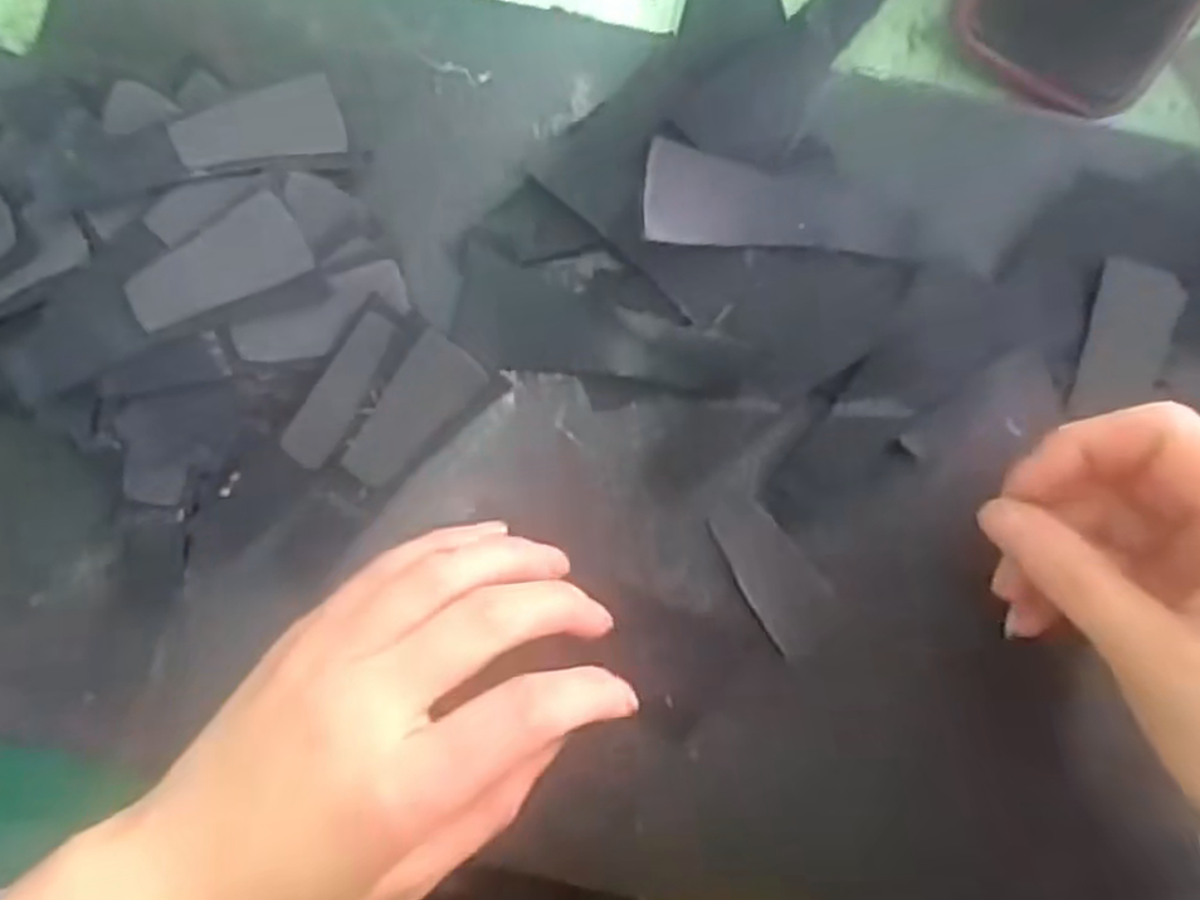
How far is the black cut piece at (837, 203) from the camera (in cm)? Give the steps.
Endpoints: (644, 189), (992, 261)
Real span: about 12.4 cm
Span in pixels = sqrt((992 - 644)^2 + (261 - 189)^2) = 355 px
Focal length: about 850 px
Distance = focal length * real span / span in pixels = 850 * 12.4 / 355 = 29.7 cm
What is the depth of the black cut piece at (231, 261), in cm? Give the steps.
Endpoints: (130, 309), (298, 225)
Real span: about 6.0 cm
Span in pixels = sqrt((298 - 130)^2 + (309 - 225)^2) = 188 px
Distance = focal length * real span / span in pixels = 850 * 6.0 / 188 = 27.1 cm
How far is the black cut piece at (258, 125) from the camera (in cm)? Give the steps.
Endpoints: (176, 153), (341, 112)
Real span: about 5.7 cm
Span in pixels = sqrt((341 - 176)^2 + (153 - 112)^2) = 170 px
Distance = focal length * real span / span in pixels = 850 * 5.7 / 170 = 28.5 cm
